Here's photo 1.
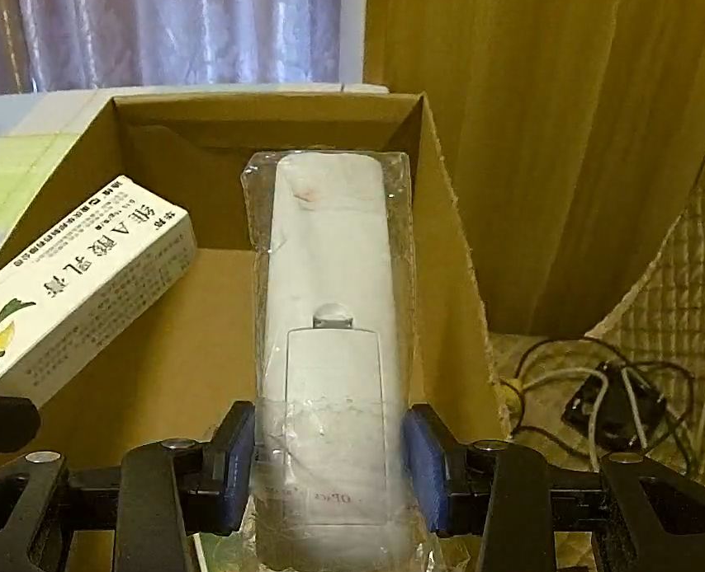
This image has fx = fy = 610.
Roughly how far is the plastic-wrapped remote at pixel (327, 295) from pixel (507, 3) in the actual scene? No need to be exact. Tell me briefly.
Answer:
Roughly 581 mm in a straight line.
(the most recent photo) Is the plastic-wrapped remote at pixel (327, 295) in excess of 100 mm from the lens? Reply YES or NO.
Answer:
YES
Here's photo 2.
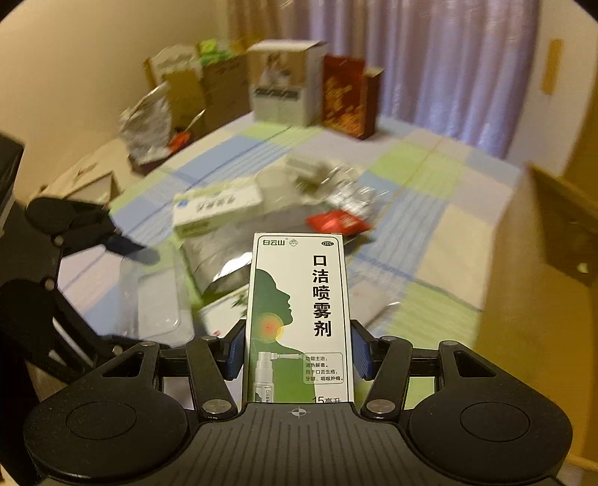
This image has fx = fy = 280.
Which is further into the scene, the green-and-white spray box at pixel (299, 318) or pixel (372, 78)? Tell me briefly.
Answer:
The farther one is pixel (372, 78).
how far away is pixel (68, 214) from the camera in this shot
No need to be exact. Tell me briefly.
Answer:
About 162 mm from the camera.
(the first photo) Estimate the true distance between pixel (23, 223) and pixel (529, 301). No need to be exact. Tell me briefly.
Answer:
Best guess: 785 mm.
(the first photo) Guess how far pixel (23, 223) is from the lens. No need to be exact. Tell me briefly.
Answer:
It's roughly 268 mm from the lens.
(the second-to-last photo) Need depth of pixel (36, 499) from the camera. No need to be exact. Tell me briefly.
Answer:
Somewhere near 73 mm.
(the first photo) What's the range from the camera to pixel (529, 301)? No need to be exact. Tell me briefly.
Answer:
922 mm.
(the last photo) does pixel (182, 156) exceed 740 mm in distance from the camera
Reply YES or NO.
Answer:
NO
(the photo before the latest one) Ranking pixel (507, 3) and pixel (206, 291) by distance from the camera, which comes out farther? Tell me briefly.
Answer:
My answer is pixel (507, 3).
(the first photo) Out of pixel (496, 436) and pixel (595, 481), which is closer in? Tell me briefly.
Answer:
Pixel (595, 481) is nearer the lens.
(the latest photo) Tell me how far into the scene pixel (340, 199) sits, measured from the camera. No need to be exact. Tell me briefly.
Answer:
Its depth is about 360 mm.
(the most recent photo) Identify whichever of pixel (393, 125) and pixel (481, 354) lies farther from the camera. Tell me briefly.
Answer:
Pixel (393, 125).
